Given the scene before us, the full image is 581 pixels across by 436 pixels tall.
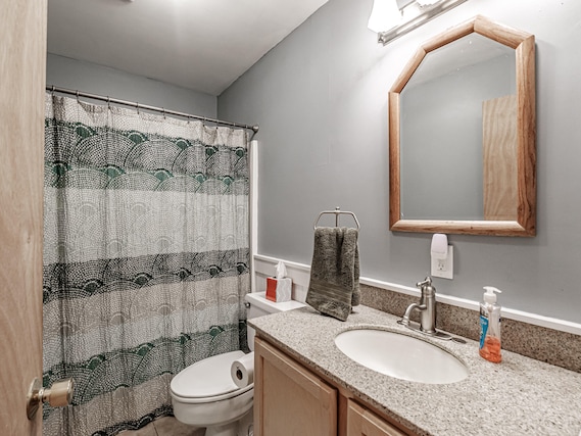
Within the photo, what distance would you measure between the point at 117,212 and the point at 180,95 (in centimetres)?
134

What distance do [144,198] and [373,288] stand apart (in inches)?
54.2

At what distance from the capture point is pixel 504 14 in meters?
0.95

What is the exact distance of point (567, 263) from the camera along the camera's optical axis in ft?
2.73

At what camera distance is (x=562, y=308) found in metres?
0.84

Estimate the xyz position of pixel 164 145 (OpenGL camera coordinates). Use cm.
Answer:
(-79, 45, -175)

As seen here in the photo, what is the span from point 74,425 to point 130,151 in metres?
1.51

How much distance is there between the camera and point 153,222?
171cm

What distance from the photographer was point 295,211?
68.8 inches

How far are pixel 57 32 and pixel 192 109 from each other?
3.30 feet

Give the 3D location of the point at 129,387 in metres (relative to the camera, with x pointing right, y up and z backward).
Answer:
(-0.95, -0.99, -1.62)

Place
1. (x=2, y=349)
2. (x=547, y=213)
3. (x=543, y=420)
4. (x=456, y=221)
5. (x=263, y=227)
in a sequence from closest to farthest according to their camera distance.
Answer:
(x=2, y=349)
(x=543, y=420)
(x=547, y=213)
(x=456, y=221)
(x=263, y=227)

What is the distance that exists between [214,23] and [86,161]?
42.8 inches

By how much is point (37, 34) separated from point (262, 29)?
1485mm

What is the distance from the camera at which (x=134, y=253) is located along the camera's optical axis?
1.64 m

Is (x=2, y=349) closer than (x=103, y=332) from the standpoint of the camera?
Yes

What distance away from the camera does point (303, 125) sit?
65.9 inches

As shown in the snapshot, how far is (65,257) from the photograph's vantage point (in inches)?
56.3

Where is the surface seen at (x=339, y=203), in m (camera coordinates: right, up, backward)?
(0.25, 0.07, -1.47)

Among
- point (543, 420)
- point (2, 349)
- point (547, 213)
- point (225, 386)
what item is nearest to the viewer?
point (2, 349)

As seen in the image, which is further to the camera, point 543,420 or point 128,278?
point 128,278

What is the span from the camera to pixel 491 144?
0.98 meters
